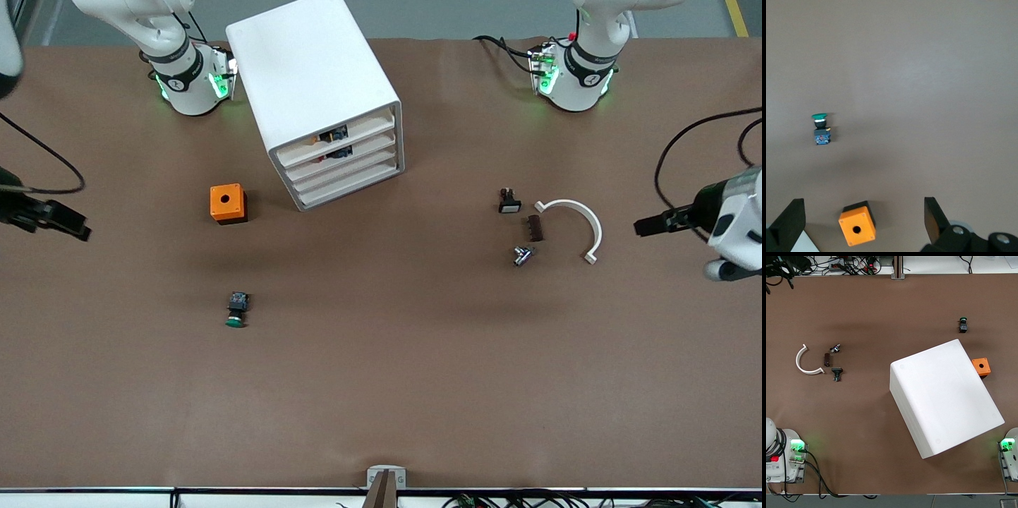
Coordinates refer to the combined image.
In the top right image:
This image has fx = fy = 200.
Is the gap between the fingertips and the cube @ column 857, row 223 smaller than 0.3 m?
no
